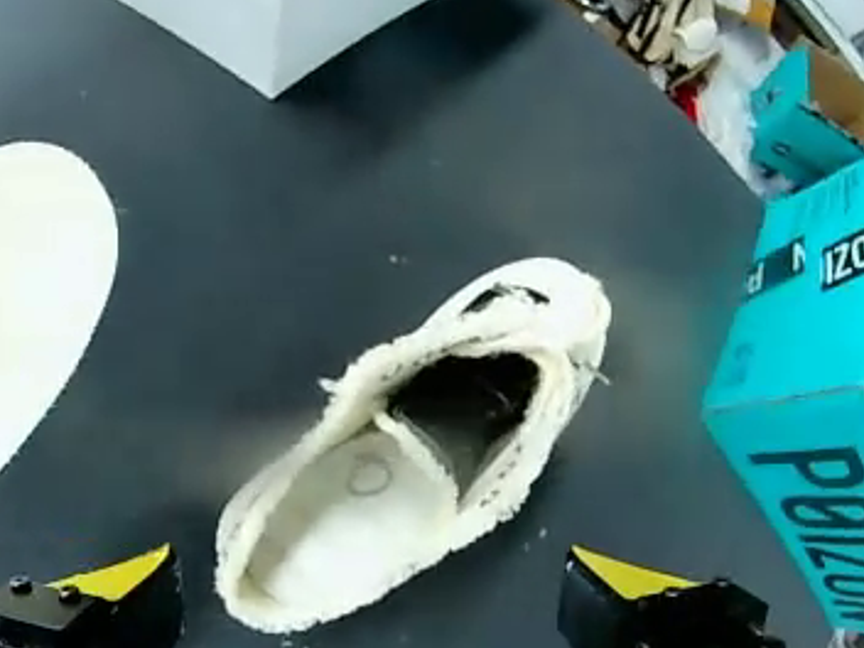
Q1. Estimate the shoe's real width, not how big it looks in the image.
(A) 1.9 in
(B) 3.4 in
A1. (B) 3.4 in

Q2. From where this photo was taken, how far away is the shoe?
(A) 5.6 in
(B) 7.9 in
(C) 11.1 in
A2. (B) 7.9 in

